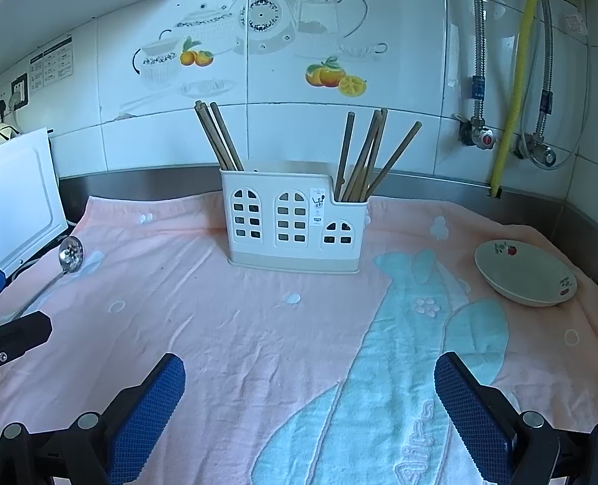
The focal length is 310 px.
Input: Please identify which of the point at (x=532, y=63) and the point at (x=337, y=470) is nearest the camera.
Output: point at (x=337, y=470)
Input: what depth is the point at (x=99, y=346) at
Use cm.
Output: 29.1
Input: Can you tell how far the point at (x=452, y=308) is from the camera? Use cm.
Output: 36.3
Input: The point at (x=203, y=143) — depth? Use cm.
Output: 53.5
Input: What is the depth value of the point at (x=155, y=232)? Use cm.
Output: 53.2
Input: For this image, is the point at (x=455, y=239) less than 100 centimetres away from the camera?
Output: yes
